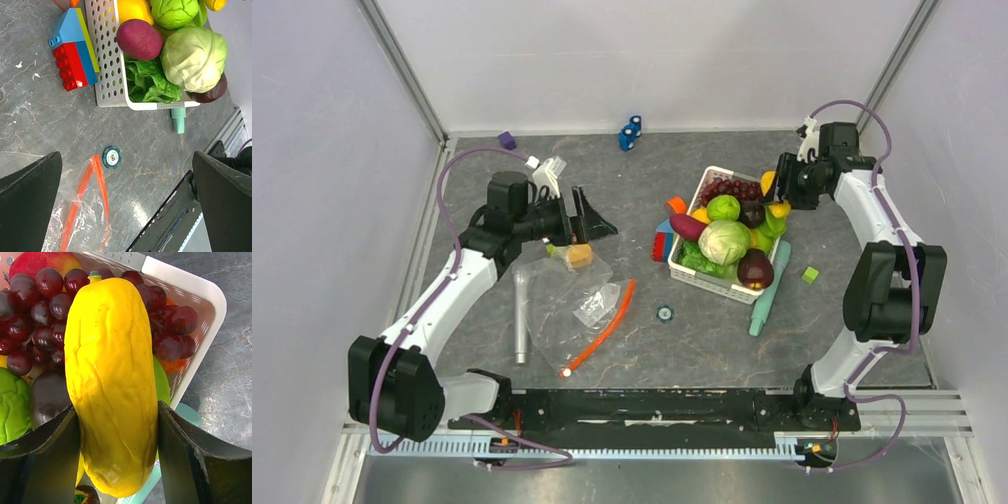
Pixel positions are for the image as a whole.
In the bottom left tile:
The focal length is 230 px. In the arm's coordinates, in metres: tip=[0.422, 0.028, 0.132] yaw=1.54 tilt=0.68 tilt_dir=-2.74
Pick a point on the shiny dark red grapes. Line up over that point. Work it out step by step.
Shiny dark red grapes: at (5, 310)
Going straight down, the gripper lands at: (119, 404)
Gap right in the picture ≈ -0.085 m
Gap up in the picture ≈ 0.059 m
Picture right, in the arm's axes = (cos(yaw), sin(yaw)) = (cos(1.54), sin(1.54)) = (0.031, 1.000)
Picture up, in the arm's axes = (-sin(yaw), cos(yaw)) = (-1.000, 0.031)
Move = gap right × picture right + gap up × picture up = -0.085 × (0.031, 1.000) + 0.059 × (-1.000, 0.031) = (-0.062, -0.083) m
Target = tip + move = (0.422, 0.028) + (-0.062, -0.083) = (0.360, -0.055) m
Distance to move = √((-0.062)² + (-0.083)²) = 0.104 m
Lined up already (within 0.02 m)? 0.104 ≥ 0.02, so no
